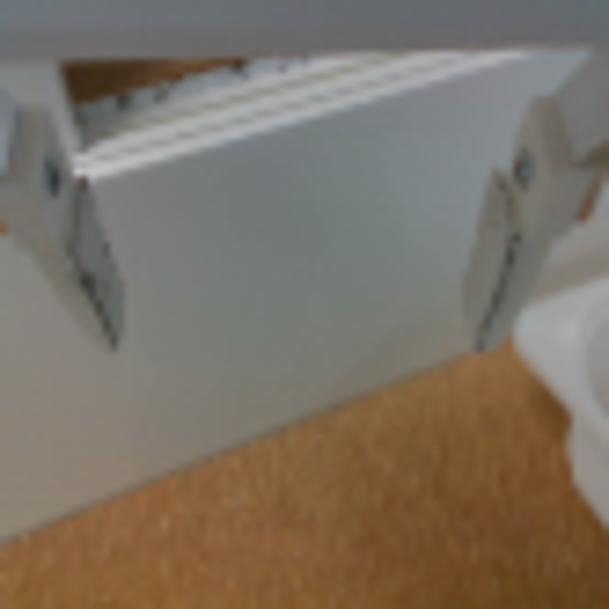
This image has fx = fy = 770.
<question>How far is pixel (216,223) located from pixel (267,201), in cm?</question>
<answer>3.0 centimetres</answer>
<question>How far is pixel (11,414) located from pixel (377,561), in cm?</question>
<answer>23.8 centimetres</answer>
<question>How far is pixel (326,326) located from pixel (216,392), in cm?</question>
<answer>8.3 centimetres</answer>
<question>Checking: how far is pixel (377,561) from my camera right now, in cm?</question>
<answer>48.8 centimetres</answer>
<question>Say whether pixel (399,99) sits closer to the lens than pixel (326,326) does.</question>
<answer>Yes</answer>
<question>Give the depth of pixel (216,223) relative to the camera. In cm, please.</question>
<answer>40.7 centimetres</answer>
<question>From the camera, how far is pixel (267,201), in cm?</question>
<answer>41.2 centimetres</answer>
